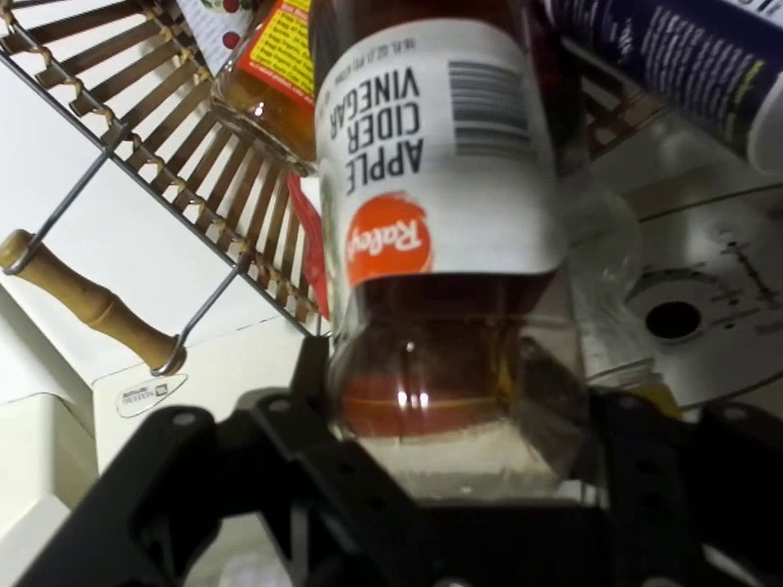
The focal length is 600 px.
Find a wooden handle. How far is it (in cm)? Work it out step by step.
Position in the image: (87, 297)
Edge pixels: (3, 242), (172, 356)
Size in pixels = sqrt((172 - 3)^2 + (356 - 242)^2) = 204 px
Physical size ≈ 9.8 cm
Distance = focal length * physical size / size in pixels = 600 * 9.8 / 204 = 28.8 cm
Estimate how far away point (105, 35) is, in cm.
31.7
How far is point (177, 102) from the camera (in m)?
0.348
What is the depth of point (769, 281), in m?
0.409
